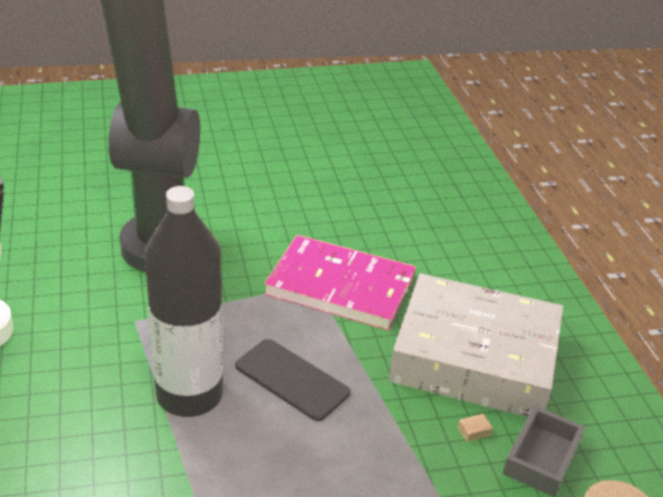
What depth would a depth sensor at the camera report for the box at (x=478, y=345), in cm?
120.0
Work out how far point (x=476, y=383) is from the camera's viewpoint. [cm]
117.6
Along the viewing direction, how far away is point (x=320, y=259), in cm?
138.2
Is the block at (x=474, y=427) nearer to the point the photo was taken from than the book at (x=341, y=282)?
Yes.
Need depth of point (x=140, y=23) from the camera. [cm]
109.1
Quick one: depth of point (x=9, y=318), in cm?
121.8
